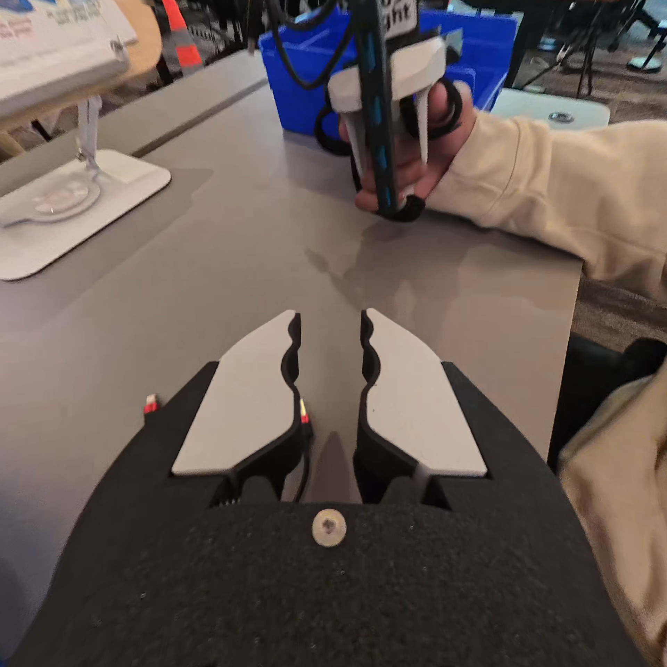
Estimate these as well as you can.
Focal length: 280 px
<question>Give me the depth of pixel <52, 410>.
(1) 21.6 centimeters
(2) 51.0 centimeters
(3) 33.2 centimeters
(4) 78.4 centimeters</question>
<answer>(1) 21.6 centimeters</answer>
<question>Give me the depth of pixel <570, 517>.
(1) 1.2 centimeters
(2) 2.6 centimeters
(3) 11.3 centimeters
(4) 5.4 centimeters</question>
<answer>(4) 5.4 centimeters</answer>
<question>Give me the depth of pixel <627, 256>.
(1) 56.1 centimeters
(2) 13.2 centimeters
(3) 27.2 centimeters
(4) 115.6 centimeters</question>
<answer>(3) 27.2 centimeters</answer>
